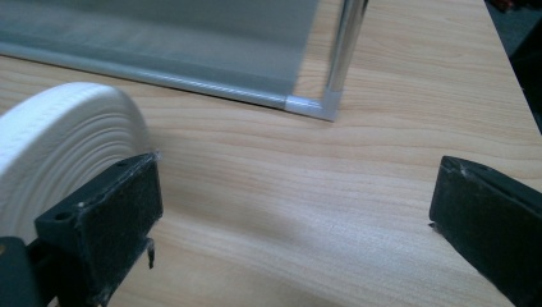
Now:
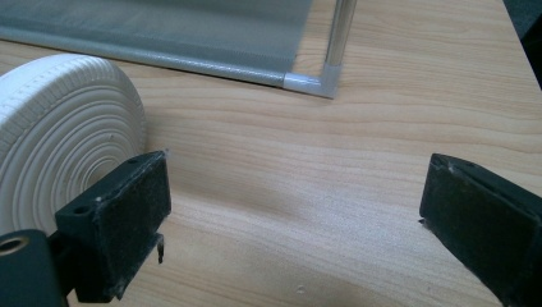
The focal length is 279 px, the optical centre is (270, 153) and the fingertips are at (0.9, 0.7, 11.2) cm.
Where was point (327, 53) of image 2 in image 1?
[329, 79]
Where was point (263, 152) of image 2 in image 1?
[265, 175]
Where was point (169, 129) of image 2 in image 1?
[171, 150]
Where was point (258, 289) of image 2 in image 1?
out of view
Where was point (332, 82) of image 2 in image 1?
[333, 106]
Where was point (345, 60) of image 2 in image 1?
[345, 83]
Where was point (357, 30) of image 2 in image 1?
[356, 52]
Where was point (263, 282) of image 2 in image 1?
out of view
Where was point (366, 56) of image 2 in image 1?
[365, 79]
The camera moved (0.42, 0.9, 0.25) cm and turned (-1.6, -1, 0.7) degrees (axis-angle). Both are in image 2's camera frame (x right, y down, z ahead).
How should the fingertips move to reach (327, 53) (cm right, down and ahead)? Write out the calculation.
In image 1: (329, 79)
Lens distortion: small
Without the rotation = (329, 79) rotated by (1.6, 1, -0.7) degrees = (334, 70)
Parallax in y = 70 - 53 = 17 px
Pixels from centre = 70 - 153 = -83 px
Depth = (focal length * move down - pixels from centre * move ahead) / parallax = (279 * 0.9 - (-83) * 0.25) / 17 = (251.1 - (-20.75)) / 17 = 271.85 / 17 = 16.0 cm
Right of the camera = (x - centre x) * depth / focal length = (327 - 270) * 16.0 / 279 = 3.3 cm
Down from the camera = (y - centre y) * depth / focal length = (53 - 153) * 16.0 / 279 = -5.7 cm
Offset = (right, down, depth) - fingertips = (3.3, -5.7, 16.0) - (0.9, 0.7, 11.2) = (2.4, -6.4, 4.8) cm
Would the fingertips close on that exact spot? no
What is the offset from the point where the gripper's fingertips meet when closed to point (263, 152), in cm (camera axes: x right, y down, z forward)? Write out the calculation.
In image 1: (265, 175)
Lens distortion: small
Without the rotation = (265, 175) rotated by (1.6, 1, -0.7) degrees = (270, 167)
Parallax in y = 167 - 152 = 15 px
Pixels from centre = 167 - 153 = 14 px
Depth = (focal length * move down - pixels from centre * move ahead) / parallax = (279 * 0.9 - 14 * 0.25) / 15 = (251.1 - 3.5) / 15 = 247.6 / 15 = 16.5 cm
Right of the camera = (x - centre x) * depth / focal length = (263 - 270) * 16.5 / 279 = -0.4 cm
Down from the camera = (y - centre y) * depth / focal length = (152 - 153) * 16.5 / 279 = -0.1 cm
Offset = (right, down, depth) - fingertips = (-0.4, -0.1, 16.5) - (0.9, 0.7, 11.2) = (-1.3, -0.8, 5.3) cm
Would the fingertips close on that exact spot? no
